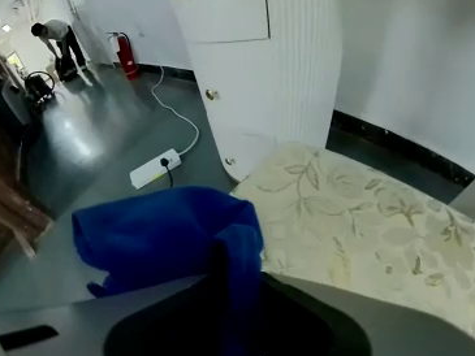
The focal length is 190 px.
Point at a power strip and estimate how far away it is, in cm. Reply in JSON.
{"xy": [152, 170], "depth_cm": 78.8}
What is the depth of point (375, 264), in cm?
11.1
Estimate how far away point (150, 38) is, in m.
1.301
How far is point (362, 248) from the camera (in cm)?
12.0
